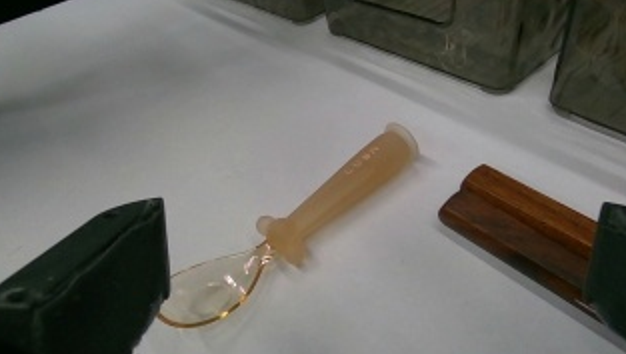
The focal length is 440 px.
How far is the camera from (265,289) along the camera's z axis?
0.562ft

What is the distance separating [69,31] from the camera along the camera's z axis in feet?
1.431

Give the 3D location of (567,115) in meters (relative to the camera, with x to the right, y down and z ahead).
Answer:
(0.123, -0.030, 0.204)

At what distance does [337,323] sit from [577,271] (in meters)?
0.083

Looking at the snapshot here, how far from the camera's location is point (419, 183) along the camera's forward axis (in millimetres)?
193

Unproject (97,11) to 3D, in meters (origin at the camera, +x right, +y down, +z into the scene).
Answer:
(-0.226, -0.174, 0.464)

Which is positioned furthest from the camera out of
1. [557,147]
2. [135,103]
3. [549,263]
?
[135,103]

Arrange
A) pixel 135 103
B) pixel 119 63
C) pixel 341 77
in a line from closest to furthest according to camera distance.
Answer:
pixel 341 77 < pixel 135 103 < pixel 119 63

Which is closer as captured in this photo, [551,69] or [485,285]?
[485,285]

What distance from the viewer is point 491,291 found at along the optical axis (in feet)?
0.490

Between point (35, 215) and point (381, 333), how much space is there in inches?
7.67

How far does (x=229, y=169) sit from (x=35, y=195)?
0.114m

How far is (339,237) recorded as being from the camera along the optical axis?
182 mm

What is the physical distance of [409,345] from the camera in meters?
0.143

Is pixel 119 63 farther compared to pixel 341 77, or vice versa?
pixel 119 63

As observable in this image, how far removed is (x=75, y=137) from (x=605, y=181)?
0.974 feet

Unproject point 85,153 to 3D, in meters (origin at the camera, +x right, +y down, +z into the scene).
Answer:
(-0.138, -0.014, 0.269)

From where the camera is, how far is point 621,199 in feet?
0.540

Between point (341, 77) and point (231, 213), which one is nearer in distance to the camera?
point (231, 213)

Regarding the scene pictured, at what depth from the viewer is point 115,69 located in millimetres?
349

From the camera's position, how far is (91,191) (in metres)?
0.241

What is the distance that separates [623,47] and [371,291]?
140 millimetres

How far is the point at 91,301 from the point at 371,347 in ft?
0.339
